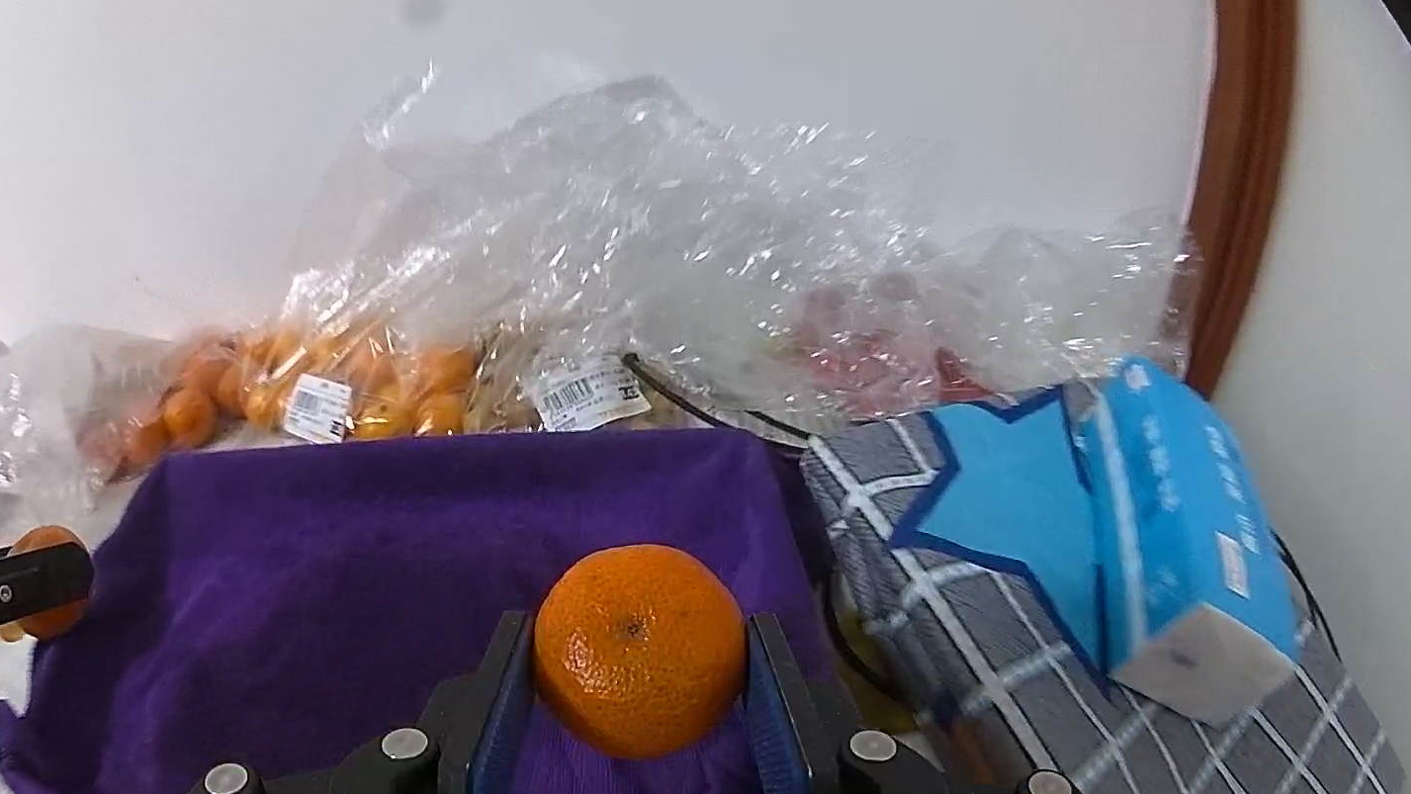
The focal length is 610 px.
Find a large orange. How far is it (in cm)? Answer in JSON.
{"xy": [640, 643], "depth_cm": 10.6}
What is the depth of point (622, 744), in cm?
10.3
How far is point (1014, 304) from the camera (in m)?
0.332
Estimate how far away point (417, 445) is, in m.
0.273
